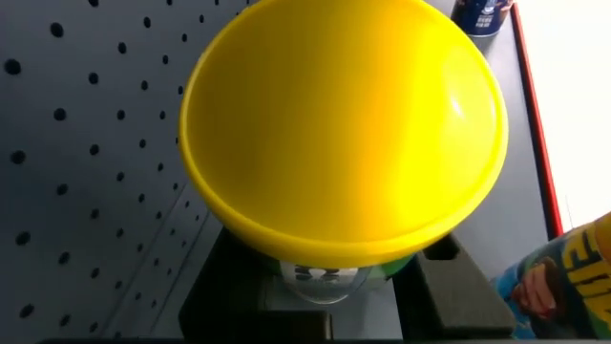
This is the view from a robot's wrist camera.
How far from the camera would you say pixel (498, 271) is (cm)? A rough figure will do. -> Roughly 23 centimetres from the viewpoint.
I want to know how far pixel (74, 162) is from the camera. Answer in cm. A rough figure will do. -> Roughly 17 centimetres.
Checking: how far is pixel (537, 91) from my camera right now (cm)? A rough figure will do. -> Approximately 34 centimetres.
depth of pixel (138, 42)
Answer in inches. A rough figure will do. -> About 8 inches.
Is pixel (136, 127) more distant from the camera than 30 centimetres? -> No
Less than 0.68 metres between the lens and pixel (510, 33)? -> Yes
